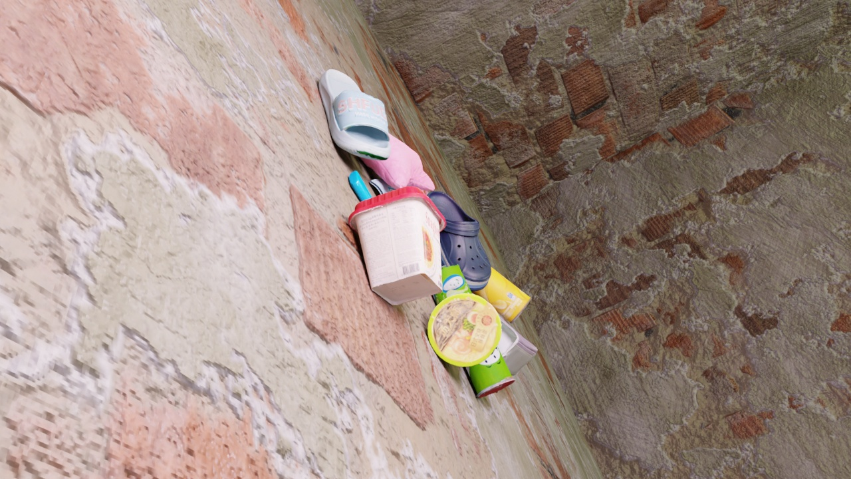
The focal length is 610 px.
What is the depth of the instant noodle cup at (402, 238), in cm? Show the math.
Edges: (397, 189), (397, 305)
True size across the line of sight ≈ 15.5 cm
Apparent size = 305 - 189 = 116 px
Depth = focal length · true size / apparent size = 610 · 15.5 / 116 = 81.5 cm
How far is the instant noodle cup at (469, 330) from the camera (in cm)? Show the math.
Edges: (427, 328), (501, 328)
True size across the line of sight ≈ 11.9 cm
Apparent size = 501 - 427 = 74 px
Depth = focal length · true size / apparent size = 610 · 11.9 / 74 = 98.1 cm
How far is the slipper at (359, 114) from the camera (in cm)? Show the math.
Edges: (344, 73), (365, 158)
True size across the line of sight ≈ 14.8 cm
Apparent size = √((365 - 344)² + (158 - 73)²) = 88 px
Depth = focal length · true size / apparent size = 610 · 14.8 / 88 = 102.6 cm
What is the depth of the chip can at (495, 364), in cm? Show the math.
Edges: (442, 267), (500, 390)
True size across the line of sight ≈ 24.2 cm
Apparent size = √((500 - 442)² + (390 - 267)²) = 136 px
Depth = focal length · true size / apparent size = 610 · 24.2 / 136 = 108.5 cm
